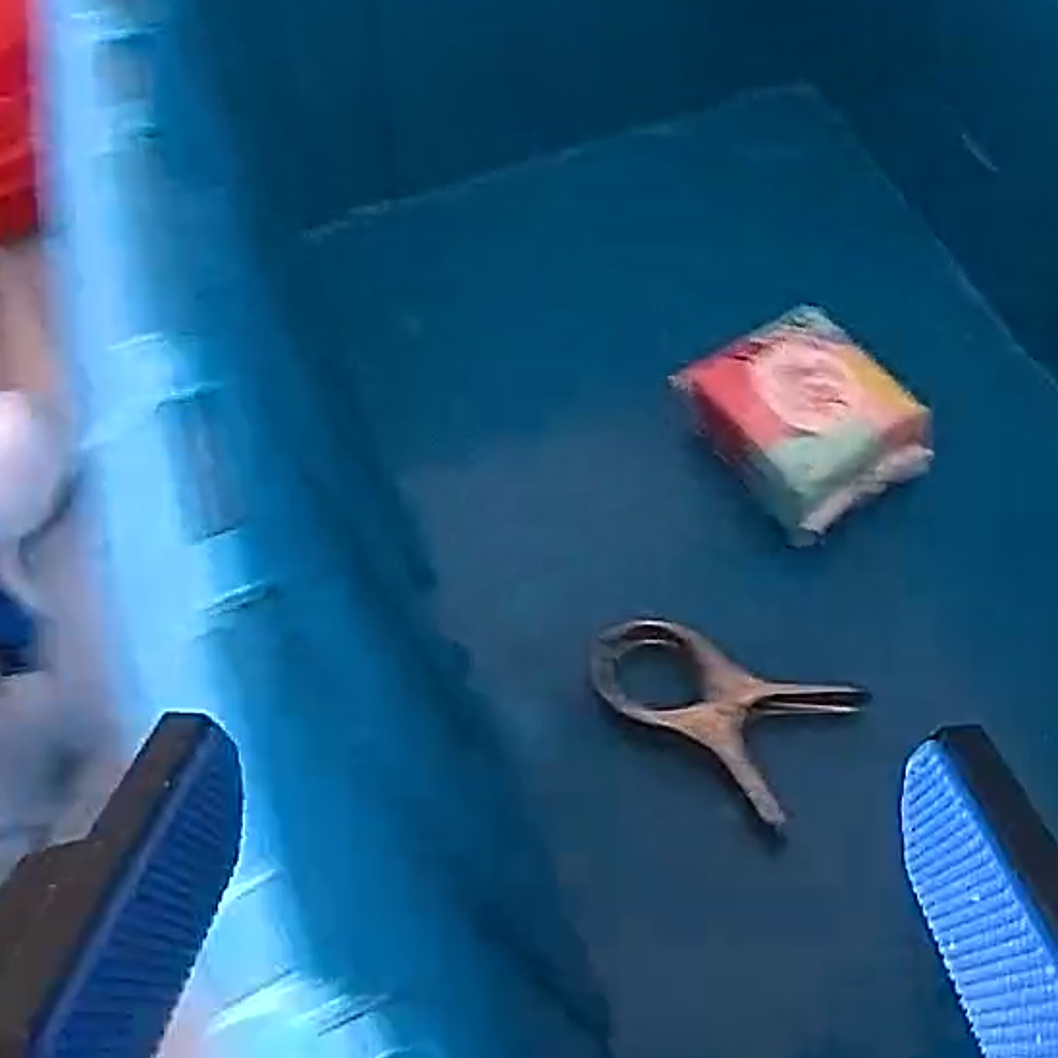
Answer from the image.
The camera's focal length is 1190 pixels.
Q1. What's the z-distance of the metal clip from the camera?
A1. Roughly 43 cm.

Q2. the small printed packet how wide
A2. 8 cm or so.

